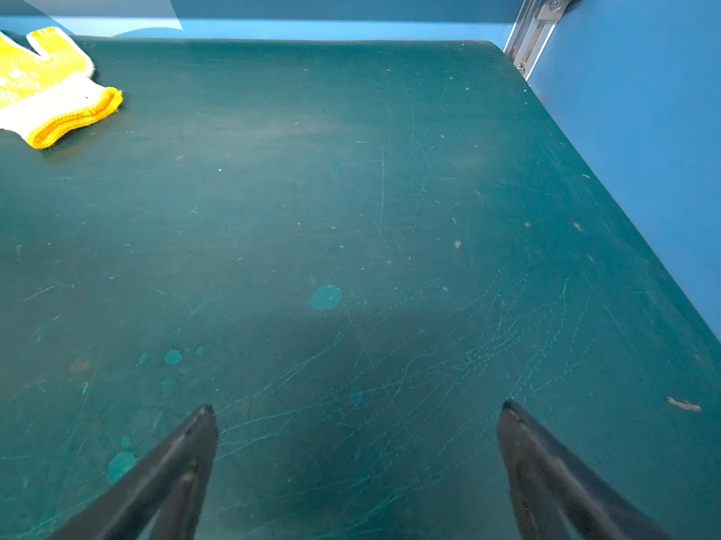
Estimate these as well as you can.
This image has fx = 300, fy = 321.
far object the spot at pixel (491,521) vs the spot at pixel (617,220): the spot at pixel (617,220)
depth to the spot at pixel (118,429): 0.142 m
the spot at pixel (686,151) camera depth: 0.254 m
the spot at pixel (47,269) depth (from camera): 0.178 m
camera proximity the spot at pixel (499,345) vs the spot at pixel (88,456): the spot at pixel (88,456)
